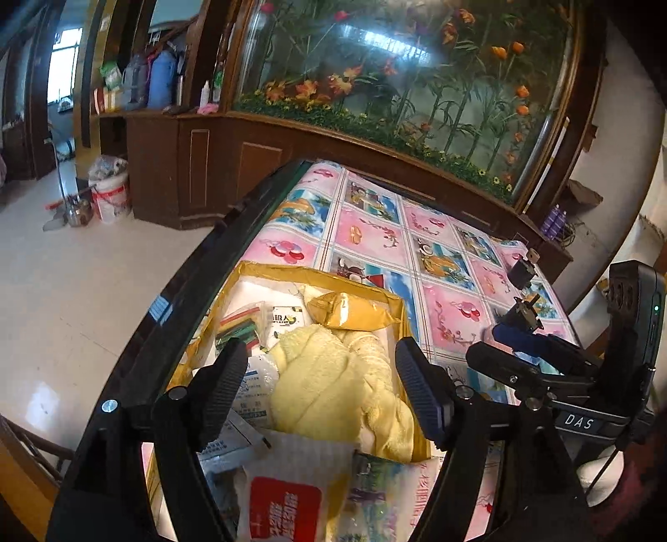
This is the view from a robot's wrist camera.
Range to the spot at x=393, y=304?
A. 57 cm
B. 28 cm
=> B
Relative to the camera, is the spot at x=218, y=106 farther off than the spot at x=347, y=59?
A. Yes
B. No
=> A
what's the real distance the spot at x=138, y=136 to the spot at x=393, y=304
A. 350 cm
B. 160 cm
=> B
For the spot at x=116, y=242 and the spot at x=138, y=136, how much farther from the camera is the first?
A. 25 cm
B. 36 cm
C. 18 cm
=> C
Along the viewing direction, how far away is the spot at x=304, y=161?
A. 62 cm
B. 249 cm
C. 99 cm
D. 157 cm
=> A
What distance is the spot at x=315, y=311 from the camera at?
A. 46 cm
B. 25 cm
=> B
